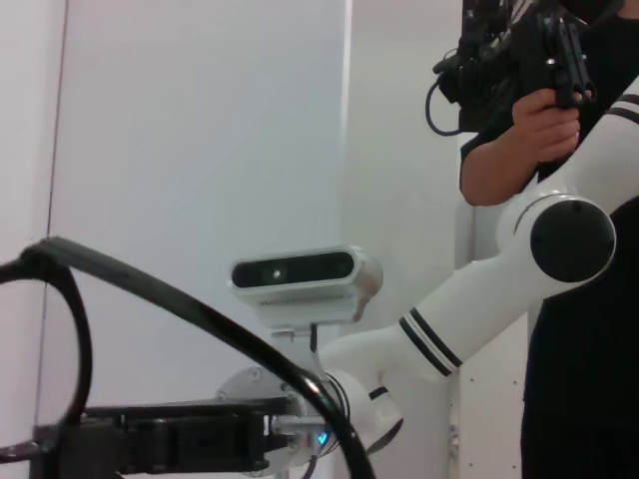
From this vantage point, how far off is point column 465, row 418 in cm?
180.4
what depth is point column 153, row 252 at
Give it in cm.
83.6
Please verify whether the lens is less than 50 centimeters from point column 253, row 114. True or false?
false
From where this photo was taken, how far away is point column 228, row 90 in cm?
86.1
